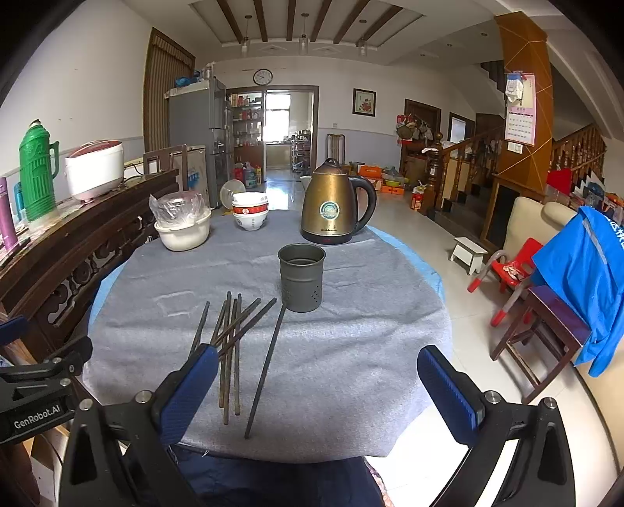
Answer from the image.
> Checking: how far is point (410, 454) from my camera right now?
It's roughly 0.62 m from the lens.
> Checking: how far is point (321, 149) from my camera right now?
It's roughly 4.30 m from the lens.
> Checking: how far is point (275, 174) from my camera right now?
It's roughly 4.66 m from the lens.
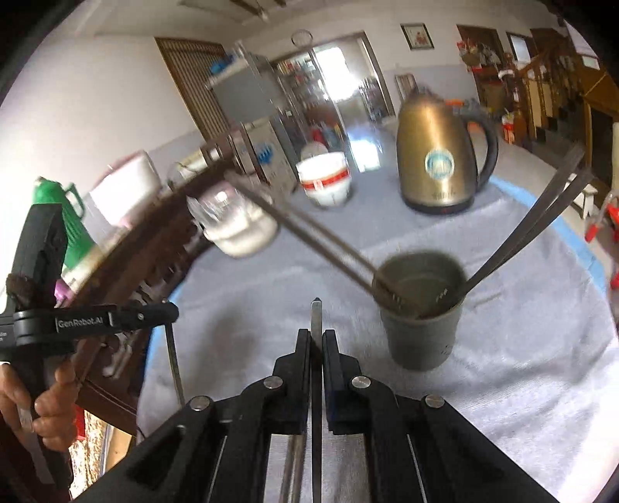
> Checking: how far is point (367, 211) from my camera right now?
It's roughly 0.48 m from the lens.
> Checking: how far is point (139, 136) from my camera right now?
It's roughly 1.29 m from the lens.
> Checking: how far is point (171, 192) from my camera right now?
It's roughly 0.57 m from the lens.
